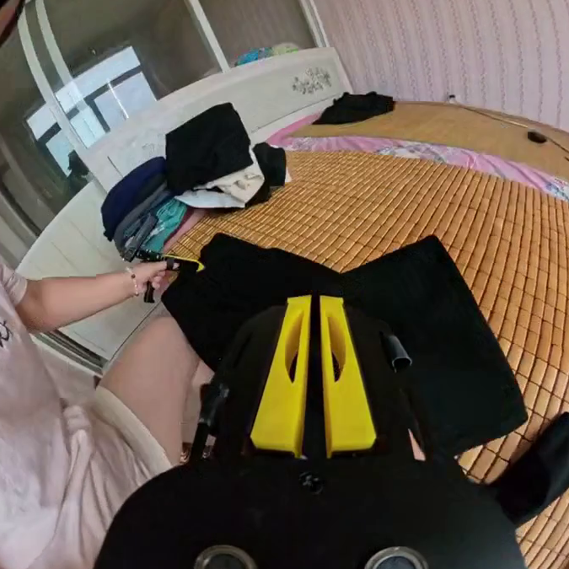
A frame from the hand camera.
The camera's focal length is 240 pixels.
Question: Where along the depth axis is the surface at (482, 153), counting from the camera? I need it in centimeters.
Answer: 59.4 centimeters

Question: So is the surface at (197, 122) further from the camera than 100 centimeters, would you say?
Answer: no

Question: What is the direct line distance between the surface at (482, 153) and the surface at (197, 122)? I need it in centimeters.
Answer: 102.1 centimeters

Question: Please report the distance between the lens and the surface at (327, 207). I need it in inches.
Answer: 26.0 inches

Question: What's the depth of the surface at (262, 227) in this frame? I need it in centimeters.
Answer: 71.1 centimeters

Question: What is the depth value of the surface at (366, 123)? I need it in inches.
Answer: 43.4 inches

